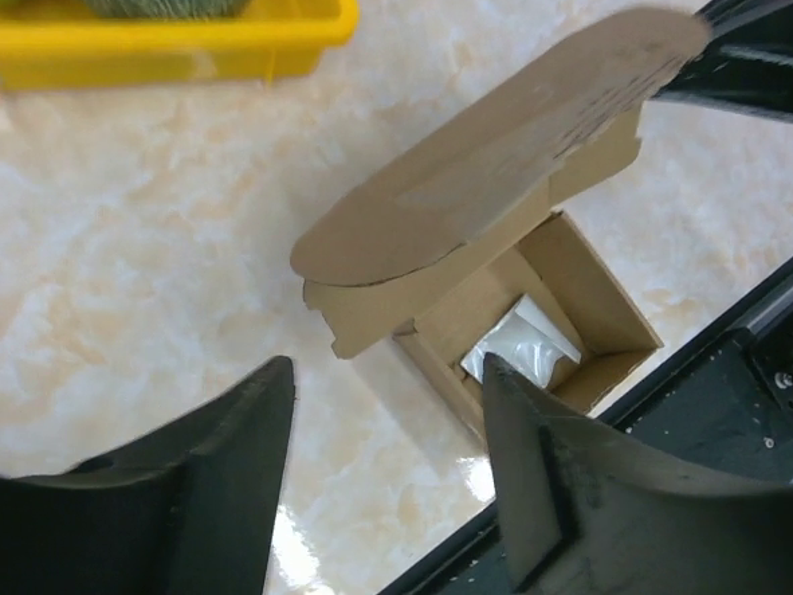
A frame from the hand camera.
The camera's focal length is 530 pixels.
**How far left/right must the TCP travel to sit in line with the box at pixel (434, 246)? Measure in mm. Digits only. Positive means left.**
-14

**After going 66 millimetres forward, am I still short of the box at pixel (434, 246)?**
No

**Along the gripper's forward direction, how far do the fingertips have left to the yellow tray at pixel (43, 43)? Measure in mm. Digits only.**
166

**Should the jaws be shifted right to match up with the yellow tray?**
No

